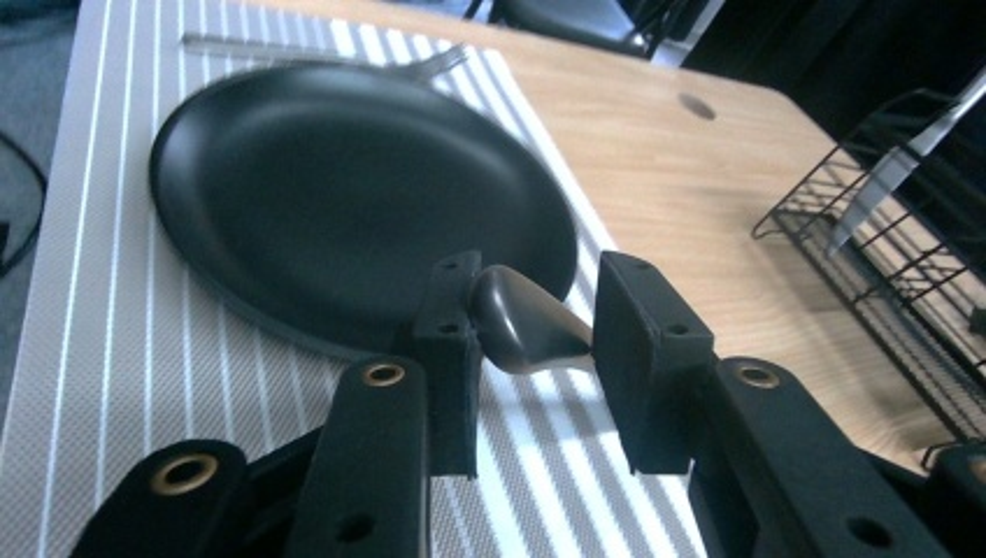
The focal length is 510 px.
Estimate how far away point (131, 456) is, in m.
0.170
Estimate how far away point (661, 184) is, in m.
0.426
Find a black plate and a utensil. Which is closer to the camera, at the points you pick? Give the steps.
Black plate: pixel (349, 198), depth ~ 27.3 cm
Utensil: pixel (908, 163), depth ~ 34.7 cm
Comparison: 27.3 < 34.7
Answer: black plate
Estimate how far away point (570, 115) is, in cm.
44.8
